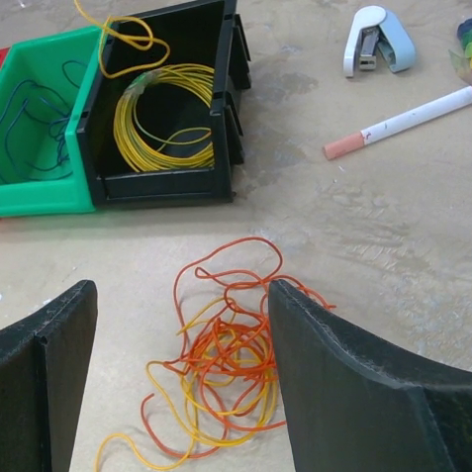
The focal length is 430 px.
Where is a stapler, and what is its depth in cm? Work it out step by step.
Location: (377, 32)
Endpoints: (348, 42), (409, 36)
Span in pixels = √((409 - 348)² + (42 - 36)²) = 61 px
Real span ≈ 4.8 cm
Depth = focal length · real span / span in pixels = 430 · 4.8 / 61 = 33.8 cm
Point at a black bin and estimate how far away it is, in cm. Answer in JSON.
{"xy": [197, 25], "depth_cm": 38.6}
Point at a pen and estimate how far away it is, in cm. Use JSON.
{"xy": [465, 96], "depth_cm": 32.3}
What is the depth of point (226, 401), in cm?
28.2
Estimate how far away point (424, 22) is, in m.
0.383
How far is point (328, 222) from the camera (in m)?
0.320
